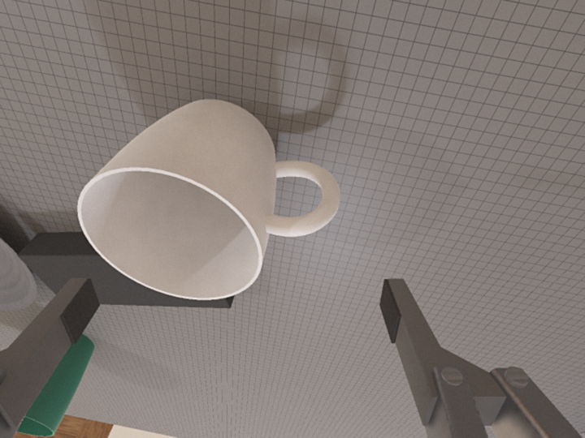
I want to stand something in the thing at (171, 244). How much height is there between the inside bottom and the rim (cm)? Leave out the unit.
8.3

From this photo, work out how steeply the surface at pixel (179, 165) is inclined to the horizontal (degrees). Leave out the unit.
90

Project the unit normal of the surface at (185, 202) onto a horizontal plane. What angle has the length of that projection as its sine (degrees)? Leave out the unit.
80

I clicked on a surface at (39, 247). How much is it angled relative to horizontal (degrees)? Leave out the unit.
90

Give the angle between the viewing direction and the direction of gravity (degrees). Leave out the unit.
43

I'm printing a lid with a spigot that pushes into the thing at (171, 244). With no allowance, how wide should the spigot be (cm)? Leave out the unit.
9.2

